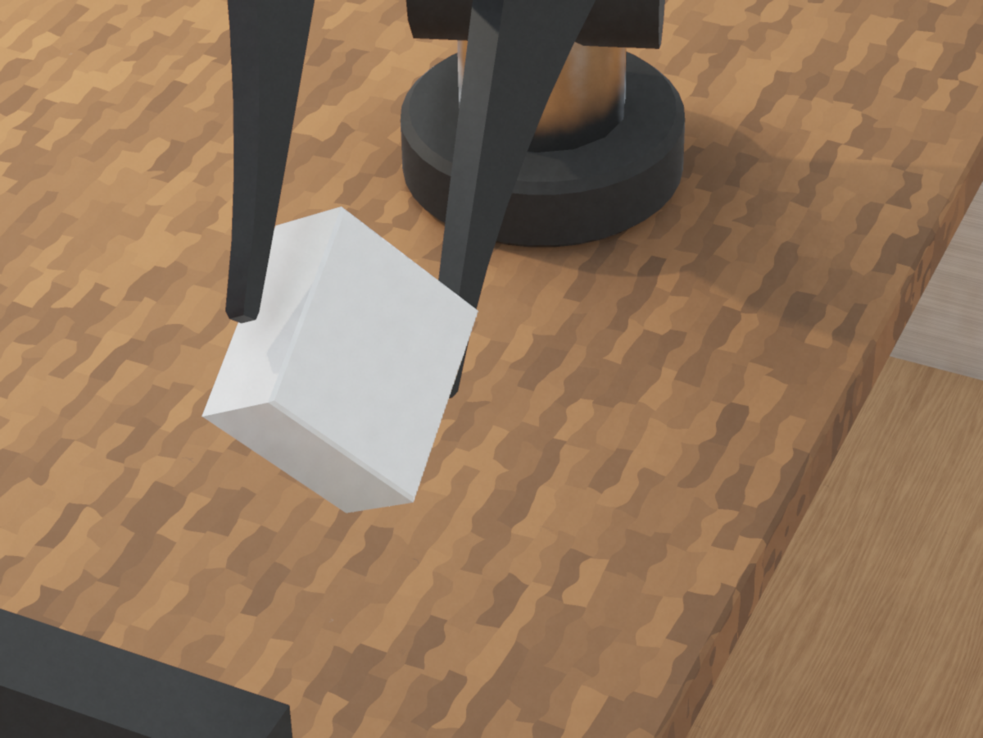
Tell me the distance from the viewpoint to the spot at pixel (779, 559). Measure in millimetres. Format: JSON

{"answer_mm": 1001}

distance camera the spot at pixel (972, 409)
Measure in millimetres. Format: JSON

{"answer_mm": 2236}

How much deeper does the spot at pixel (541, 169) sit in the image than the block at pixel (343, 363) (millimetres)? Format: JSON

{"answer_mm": 531}

